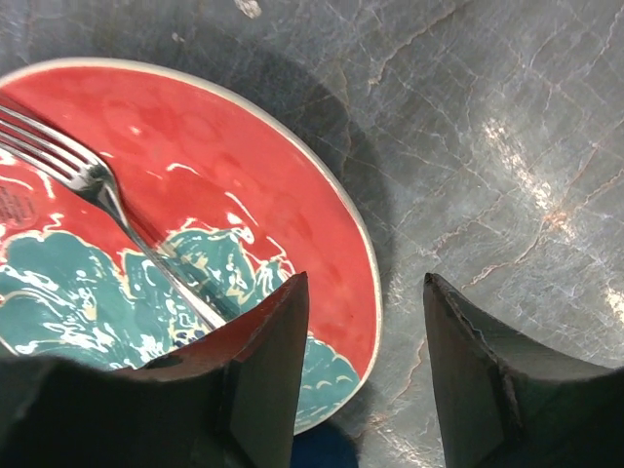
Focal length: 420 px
9 cm forward along the gripper axis — would that still leave it short of the silver fork? Return JSON.

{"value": false}

Which way is the plate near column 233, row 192, left or right of the gripper jaws? Return JSON.

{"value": "left"}

Would the plate remain out ahead of the end effector after it moves 8 cm forward? Return JSON.

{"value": false}

how far left-right is the silver fork relative to the hand
In centimetres, please. Roughly is fine. Return JSON. Count right as positive.

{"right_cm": -13}

